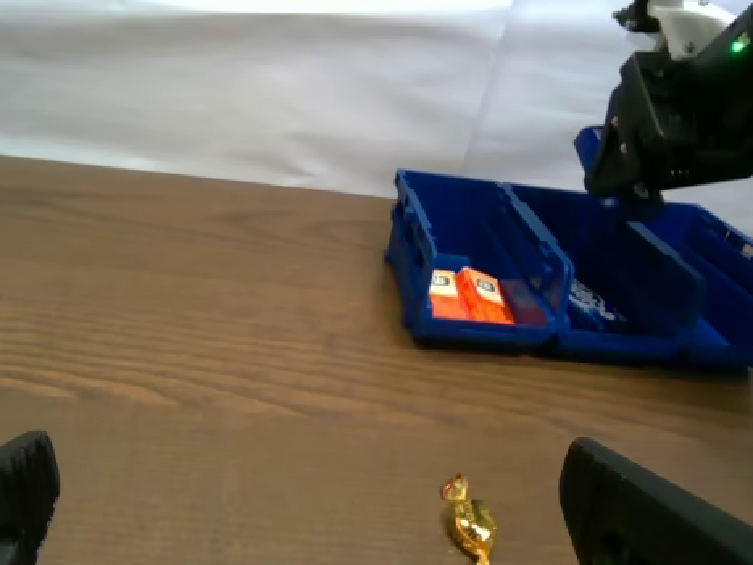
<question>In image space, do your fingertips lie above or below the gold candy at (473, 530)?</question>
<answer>above</answer>
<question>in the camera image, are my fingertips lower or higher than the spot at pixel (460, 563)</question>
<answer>higher</answer>
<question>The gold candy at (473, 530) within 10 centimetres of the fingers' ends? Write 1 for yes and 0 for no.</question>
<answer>0</answer>
